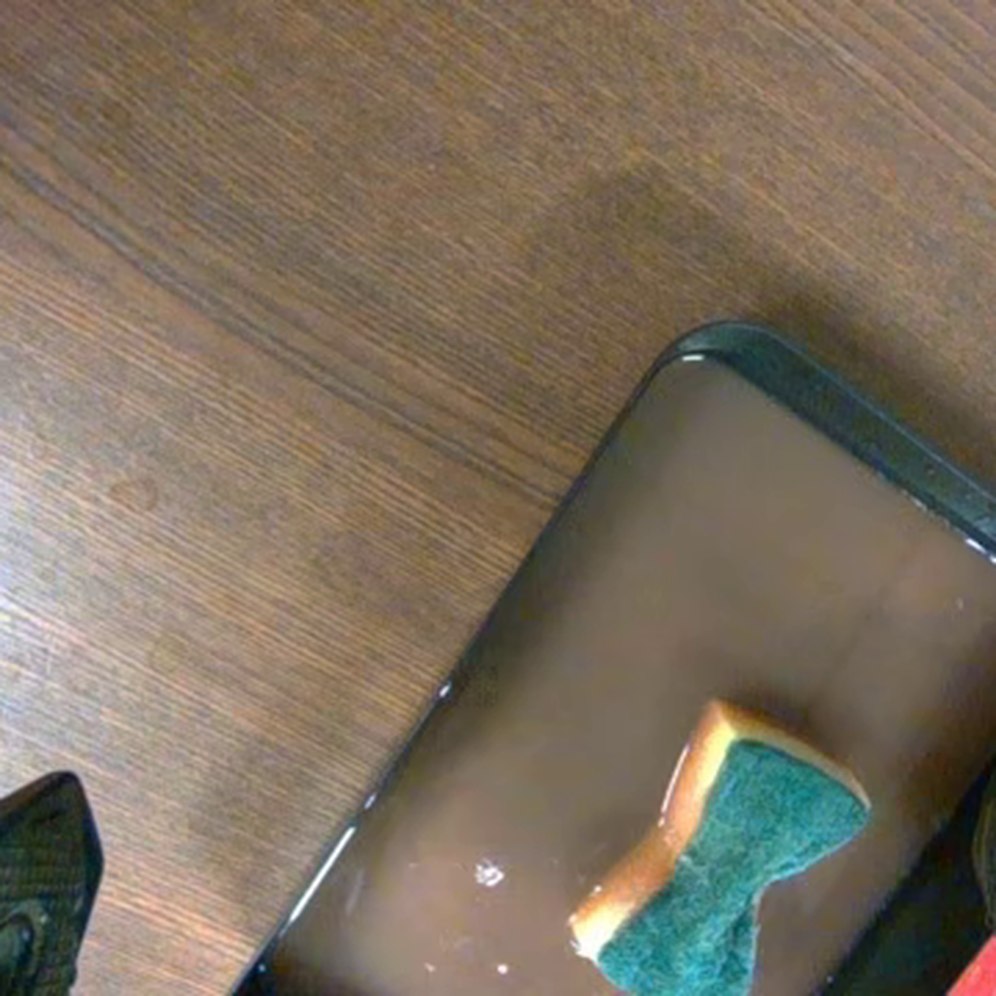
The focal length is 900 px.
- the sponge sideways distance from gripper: 7 cm to the right.
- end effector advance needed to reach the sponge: 13 cm.
